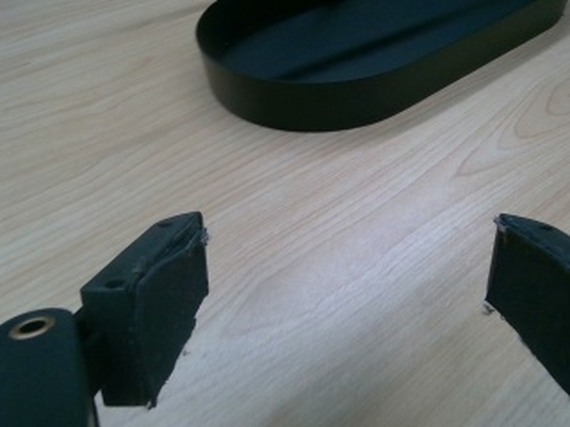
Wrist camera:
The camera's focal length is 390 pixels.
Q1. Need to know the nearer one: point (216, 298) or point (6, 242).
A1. Point (216, 298)

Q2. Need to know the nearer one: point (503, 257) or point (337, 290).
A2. Point (503, 257)

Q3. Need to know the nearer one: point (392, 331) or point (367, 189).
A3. Point (392, 331)

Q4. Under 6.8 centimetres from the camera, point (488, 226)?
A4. No

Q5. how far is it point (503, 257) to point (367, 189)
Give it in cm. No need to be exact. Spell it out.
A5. Ten centimetres

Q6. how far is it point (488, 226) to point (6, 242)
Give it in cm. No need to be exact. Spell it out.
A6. Twenty-one centimetres

